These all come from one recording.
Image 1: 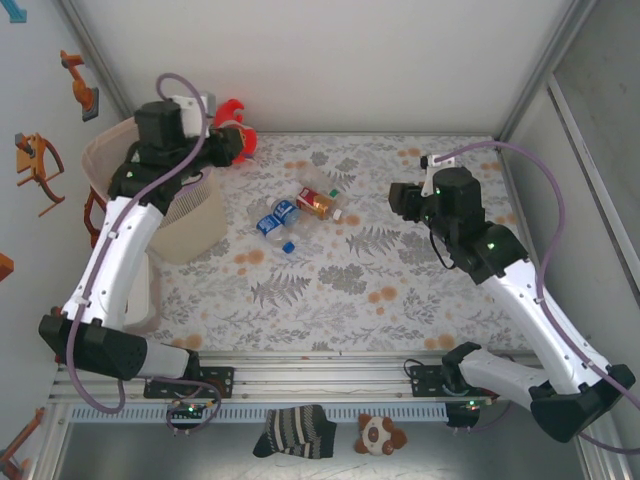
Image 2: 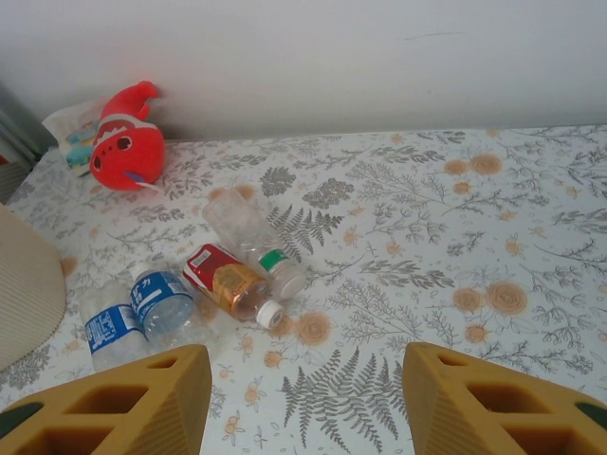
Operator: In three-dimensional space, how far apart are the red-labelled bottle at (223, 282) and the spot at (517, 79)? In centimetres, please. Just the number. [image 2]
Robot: 50.8
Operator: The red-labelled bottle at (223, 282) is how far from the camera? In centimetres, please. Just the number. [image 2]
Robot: 42.6
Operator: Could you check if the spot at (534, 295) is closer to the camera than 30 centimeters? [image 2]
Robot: no
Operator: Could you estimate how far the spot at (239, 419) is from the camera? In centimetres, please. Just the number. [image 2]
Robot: 39.1
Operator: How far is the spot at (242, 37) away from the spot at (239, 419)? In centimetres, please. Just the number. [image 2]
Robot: 52.5
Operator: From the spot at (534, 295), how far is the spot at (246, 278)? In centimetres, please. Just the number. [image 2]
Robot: 31.6
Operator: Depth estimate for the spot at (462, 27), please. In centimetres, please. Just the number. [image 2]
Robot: 50.1
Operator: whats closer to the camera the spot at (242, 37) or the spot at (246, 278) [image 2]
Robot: spot at (246, 278)
